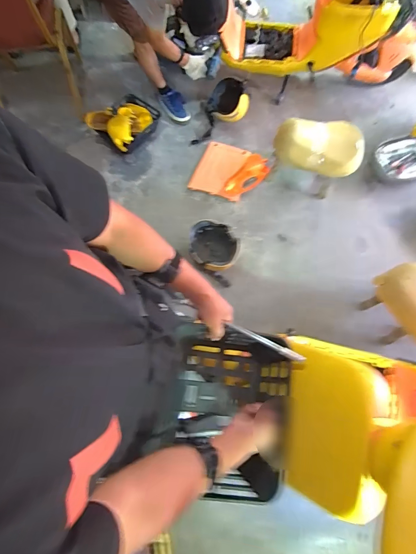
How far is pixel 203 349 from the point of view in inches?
31.63

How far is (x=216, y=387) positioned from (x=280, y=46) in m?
1.83

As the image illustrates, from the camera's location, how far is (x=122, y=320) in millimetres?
392

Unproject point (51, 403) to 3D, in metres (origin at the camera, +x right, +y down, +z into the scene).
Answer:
(-0.119, 0.096, 0.259)

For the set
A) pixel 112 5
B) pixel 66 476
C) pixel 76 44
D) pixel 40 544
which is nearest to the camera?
pixel 40 544

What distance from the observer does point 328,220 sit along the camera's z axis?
1680mm

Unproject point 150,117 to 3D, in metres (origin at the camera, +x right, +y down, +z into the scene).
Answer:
(-0.322, -0.903, 1.765)

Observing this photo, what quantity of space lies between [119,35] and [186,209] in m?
1.31

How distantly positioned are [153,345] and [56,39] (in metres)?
1.89

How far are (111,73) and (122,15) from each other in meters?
0.68

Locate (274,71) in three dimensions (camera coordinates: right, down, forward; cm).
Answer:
(37.6, -116.4, 173.8)

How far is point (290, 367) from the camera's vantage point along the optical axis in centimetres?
74.1

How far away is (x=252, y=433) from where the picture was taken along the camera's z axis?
0.62 m

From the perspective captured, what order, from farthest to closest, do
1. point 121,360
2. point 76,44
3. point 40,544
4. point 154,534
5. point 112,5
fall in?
point 76,44
point 112,5
point 154,534
point 121,360
point 40,544

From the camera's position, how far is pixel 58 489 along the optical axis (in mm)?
255

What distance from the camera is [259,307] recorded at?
1568 millimetres

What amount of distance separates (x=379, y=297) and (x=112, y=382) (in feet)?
4.43

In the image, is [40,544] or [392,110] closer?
[40,544]

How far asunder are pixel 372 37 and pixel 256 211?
99.0 centimetres

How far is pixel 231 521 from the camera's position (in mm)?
1413

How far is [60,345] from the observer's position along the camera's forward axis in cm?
27.7

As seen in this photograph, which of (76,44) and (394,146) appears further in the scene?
(76,44)

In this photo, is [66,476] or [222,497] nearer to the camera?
[66,476]
